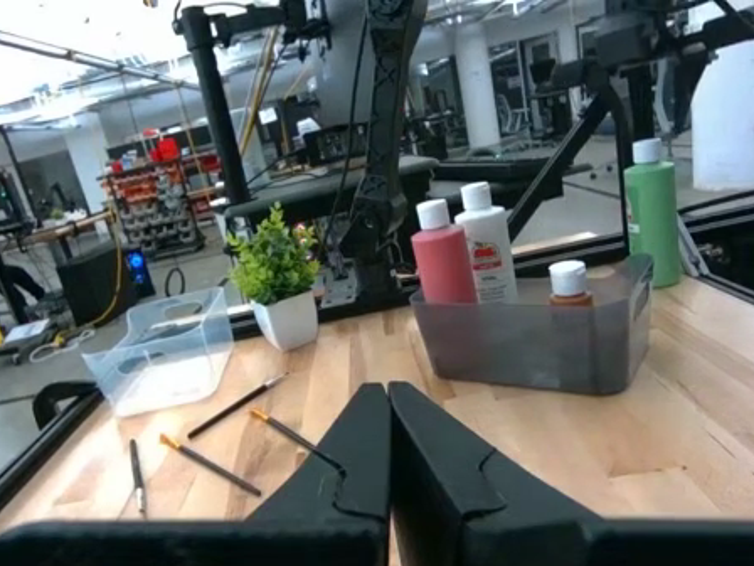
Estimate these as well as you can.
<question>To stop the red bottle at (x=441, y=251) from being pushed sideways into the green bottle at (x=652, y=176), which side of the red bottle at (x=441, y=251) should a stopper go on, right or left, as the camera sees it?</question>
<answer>Right.</answer>
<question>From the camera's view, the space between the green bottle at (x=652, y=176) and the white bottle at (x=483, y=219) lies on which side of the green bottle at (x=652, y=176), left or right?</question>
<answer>Left.</answer>
